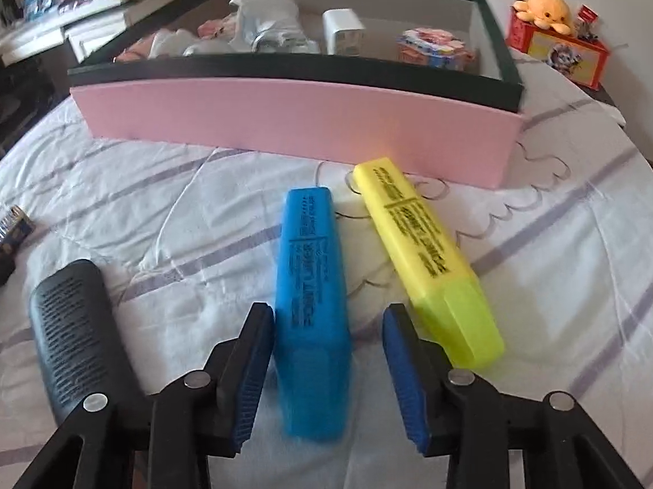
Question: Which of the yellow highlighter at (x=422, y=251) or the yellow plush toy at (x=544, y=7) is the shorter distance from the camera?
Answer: yellow highlighter

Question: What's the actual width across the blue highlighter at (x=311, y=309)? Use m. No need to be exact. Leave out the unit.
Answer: 0.02

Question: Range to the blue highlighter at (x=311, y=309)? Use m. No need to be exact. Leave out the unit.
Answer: 0.10

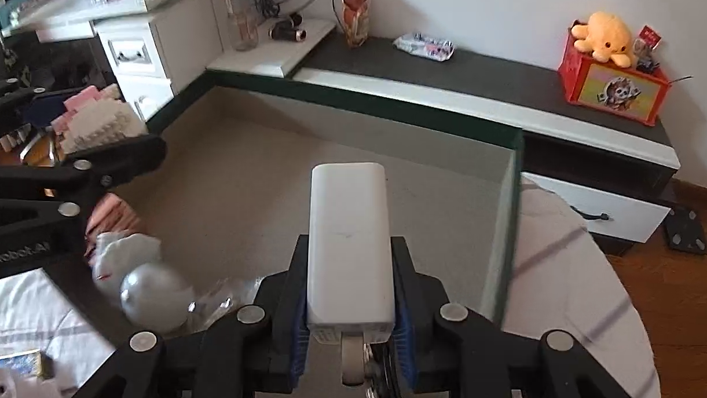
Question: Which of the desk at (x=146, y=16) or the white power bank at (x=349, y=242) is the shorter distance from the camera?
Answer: white power bank

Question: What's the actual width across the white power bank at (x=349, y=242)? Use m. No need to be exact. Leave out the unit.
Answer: 0.02

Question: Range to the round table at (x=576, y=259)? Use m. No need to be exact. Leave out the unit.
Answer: 0.21

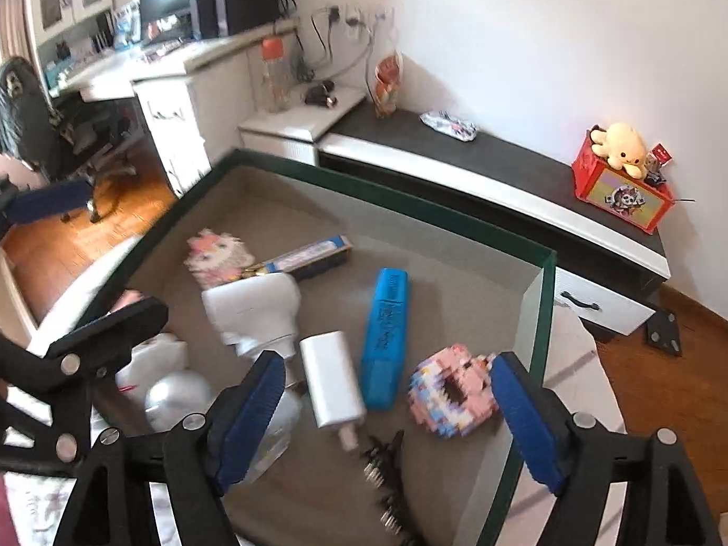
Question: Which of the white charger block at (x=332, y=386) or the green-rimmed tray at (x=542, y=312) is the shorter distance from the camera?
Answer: white charger block

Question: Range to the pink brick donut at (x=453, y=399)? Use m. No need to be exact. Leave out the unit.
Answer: 0.17

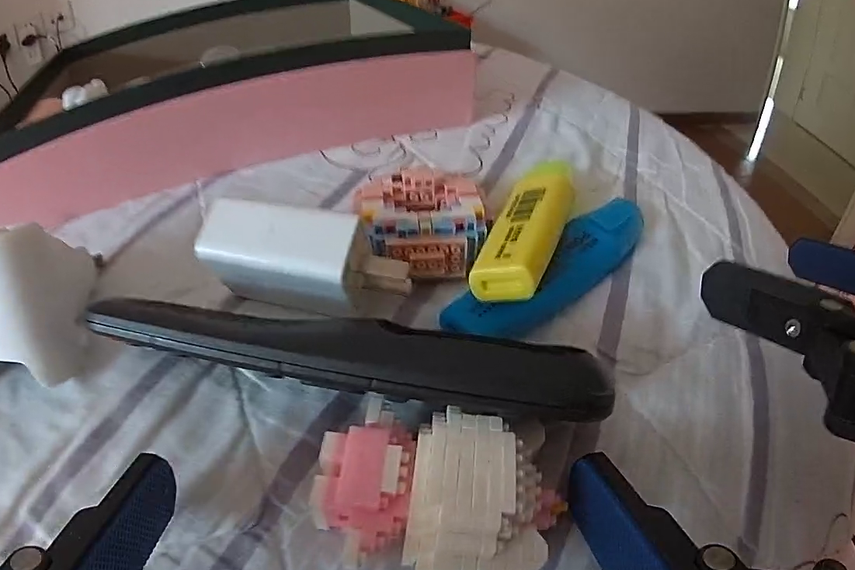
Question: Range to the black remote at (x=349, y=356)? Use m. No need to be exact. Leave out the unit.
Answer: 0.11

